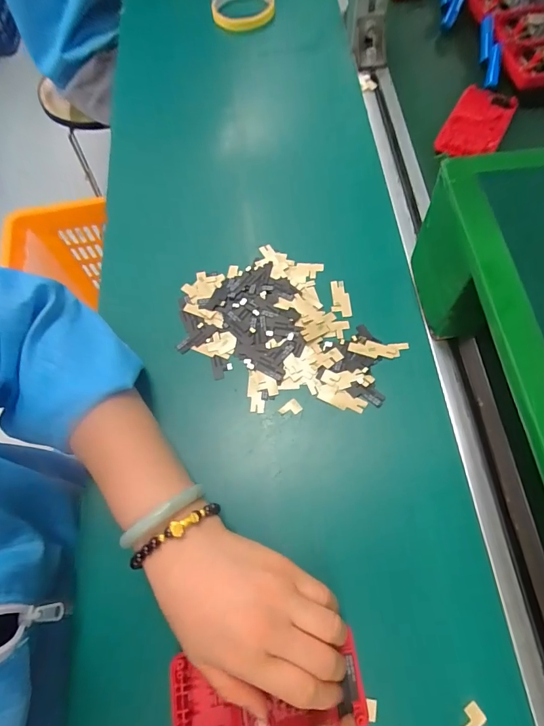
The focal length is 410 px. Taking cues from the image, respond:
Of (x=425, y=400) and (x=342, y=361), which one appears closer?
(x=342, y=361)

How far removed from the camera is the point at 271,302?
0.389 m

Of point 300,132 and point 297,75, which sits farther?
point 300,132

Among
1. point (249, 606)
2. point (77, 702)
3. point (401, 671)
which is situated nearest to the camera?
point (249, 606)

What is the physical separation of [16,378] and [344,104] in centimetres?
71.9

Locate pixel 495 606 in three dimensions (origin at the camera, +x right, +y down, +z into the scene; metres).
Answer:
(0.364, 0.395, 0.601)

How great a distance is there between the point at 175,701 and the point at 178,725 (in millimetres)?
13

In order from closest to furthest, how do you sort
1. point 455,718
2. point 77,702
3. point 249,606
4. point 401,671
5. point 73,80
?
point 249,606 → point 77,702 → point 455,718 → point 401,671 → point 73,80

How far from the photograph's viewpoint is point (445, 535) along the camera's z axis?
0.678m

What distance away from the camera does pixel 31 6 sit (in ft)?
2.831

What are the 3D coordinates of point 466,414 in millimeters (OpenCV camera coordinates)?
(165, 45, 333)

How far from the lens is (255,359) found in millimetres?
365

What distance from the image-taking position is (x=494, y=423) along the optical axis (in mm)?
317

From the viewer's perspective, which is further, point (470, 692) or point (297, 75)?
point (297, 75)

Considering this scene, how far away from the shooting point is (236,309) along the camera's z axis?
390mm

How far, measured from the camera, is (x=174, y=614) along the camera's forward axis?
0.225m

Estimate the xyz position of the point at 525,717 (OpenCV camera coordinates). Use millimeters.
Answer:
(365, 508, 511)

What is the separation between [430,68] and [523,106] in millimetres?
134

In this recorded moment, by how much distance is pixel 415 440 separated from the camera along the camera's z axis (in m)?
0.699

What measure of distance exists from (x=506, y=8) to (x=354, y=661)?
0.714 metres

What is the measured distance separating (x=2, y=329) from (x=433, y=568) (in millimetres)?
715

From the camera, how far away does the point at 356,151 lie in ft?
2.894

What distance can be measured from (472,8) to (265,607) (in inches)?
27.55
